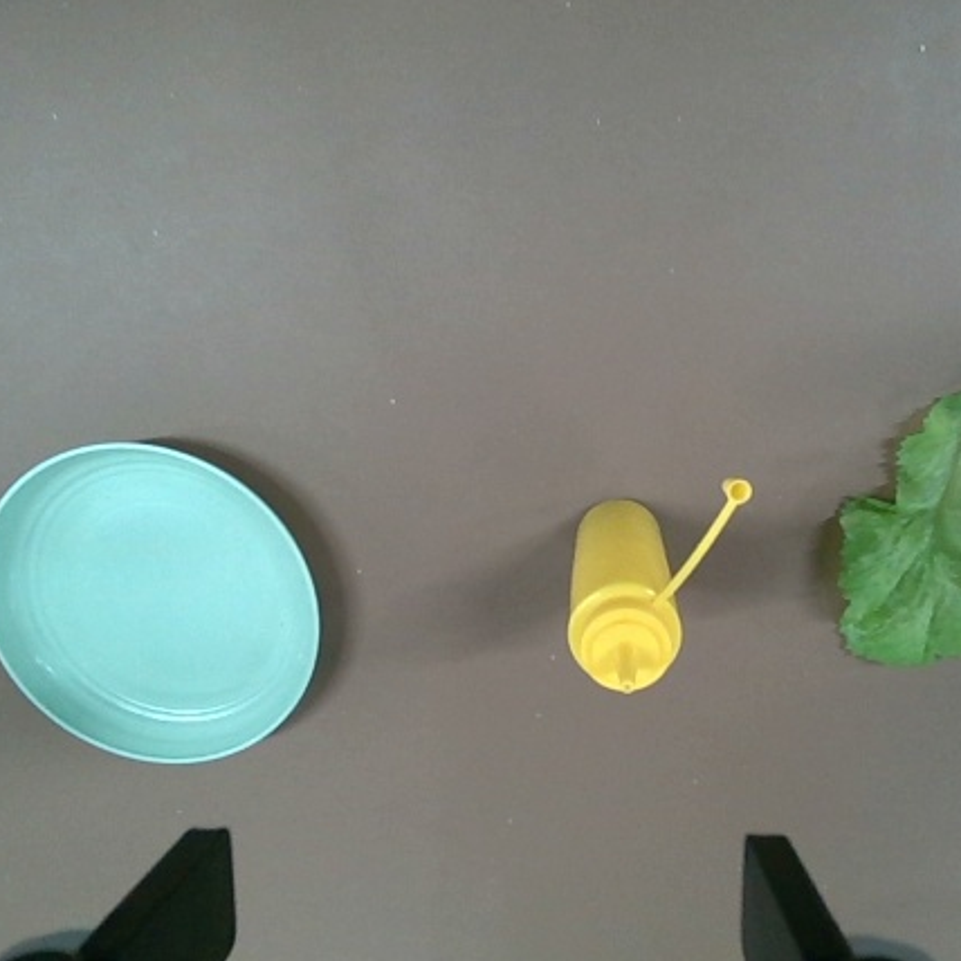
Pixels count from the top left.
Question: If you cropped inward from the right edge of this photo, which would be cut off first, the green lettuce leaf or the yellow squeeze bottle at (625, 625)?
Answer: the green lettuce leaf

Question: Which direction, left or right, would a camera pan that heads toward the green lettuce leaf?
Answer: right

